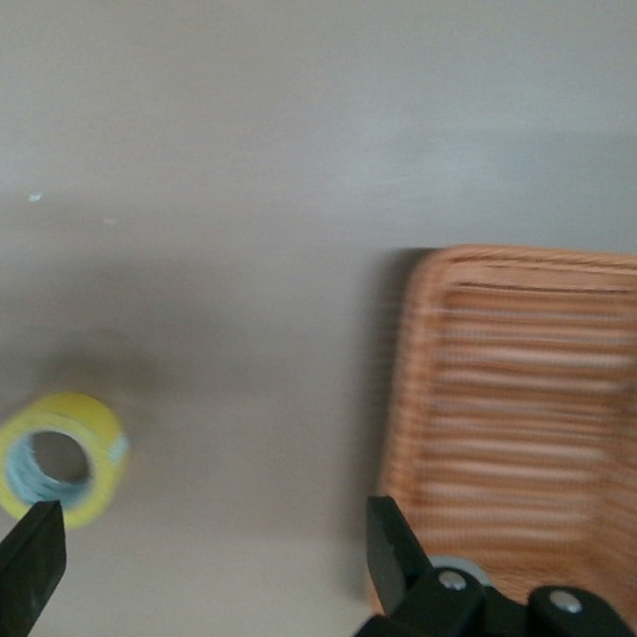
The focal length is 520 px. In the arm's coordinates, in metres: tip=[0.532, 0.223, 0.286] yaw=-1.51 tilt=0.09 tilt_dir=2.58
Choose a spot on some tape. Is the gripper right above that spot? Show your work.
Tape: pixel (17, 481)
Where the gripper would land: (251, 329)
Gap right in the picture ≈ -0.200 m
Gap up in the picture ≈ -0.124 m
Picture right, in the arm's axes = (cos(yaw), sin(yaw)) = (cos(-1.51), sin(-1.51)) = (0.061, -0.998)
Picture up, in the arm's axes = (-sin(yaw), cos(yaw)) = (0.998, 0.061)
Move = gap right × picture right + gap up × picture up = -0.200 × (0.061, -0.998) + (-0.124) × (0.998, 0.061) = (-0.136, 0.192) m
Goal = tip + move = (0.532, 0.223) + (-0.136, 0.192) = (0.396, 0.415) m
Length of the move = √((-0.136)² + 0.192²) = 0.235 m
Lined up (within 0.02 m)? 0.235 ≥ 0.02, so no
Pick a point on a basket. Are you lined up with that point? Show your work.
Basket: pixel (528, 458)
Where the gripper would land: (251, 329)
Gap right in the picture ≈ 0.243 m
Gap up in the picture ≈ -0.119 m
Picture right, in the arm's axes = (cos(yaw), sin(yaw)) = (cos(-1.51), sin(-1.51)) = (0.061, -0.998)
Picture up, in the arm's axes = (-sin(yaw), cos(yaw)) = (0.998, 0.061)
Move = gap right × picture right + gap up × picture up = 0.243 × (0.061, -0.998) + (-0.119) × (0.998, 0.061) = (-0.104, -0.250) m
Goal = tip + move = (0.532, 0.223) + (-0.104, -0.250) = (0.428, -0.027) m
Length of the move = √((-0.104)² + (-0.250)²) = 0.271 m
Lined up (within 0.02 m)? 0.271 ≥ 0.02, so no
